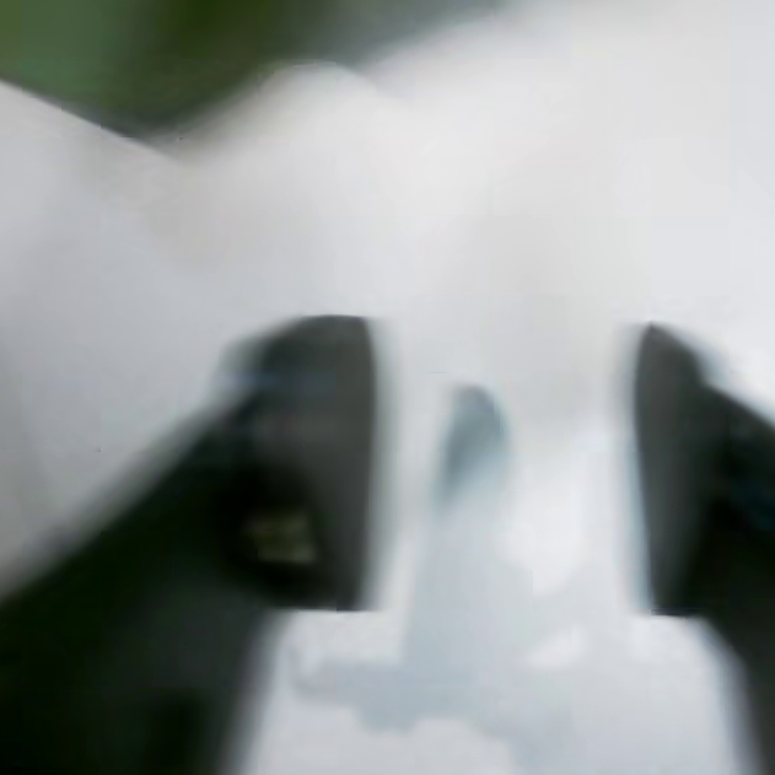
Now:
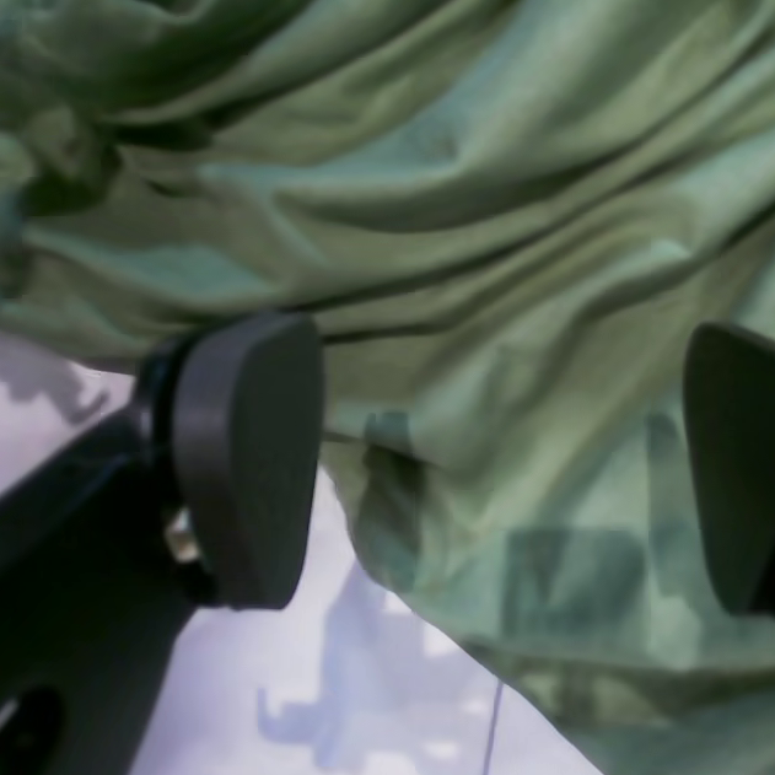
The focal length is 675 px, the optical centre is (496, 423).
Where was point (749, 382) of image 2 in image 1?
on the gripper
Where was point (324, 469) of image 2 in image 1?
out of view
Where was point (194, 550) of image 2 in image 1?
on the gripper
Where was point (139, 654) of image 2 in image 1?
on the gripper
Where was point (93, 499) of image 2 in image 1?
on the gripper
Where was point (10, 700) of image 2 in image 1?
on the gripper
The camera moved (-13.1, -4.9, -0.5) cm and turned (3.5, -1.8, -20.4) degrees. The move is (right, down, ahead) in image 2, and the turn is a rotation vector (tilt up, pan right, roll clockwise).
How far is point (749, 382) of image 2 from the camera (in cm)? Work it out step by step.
In image 1: it moves with the camera, so can't triangulate
Estimated depth ≈ 8.7 cm
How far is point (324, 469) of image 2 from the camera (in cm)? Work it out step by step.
In image 1: out of view, so can't triangulate
Estimated depth ≈ 20.9 cm
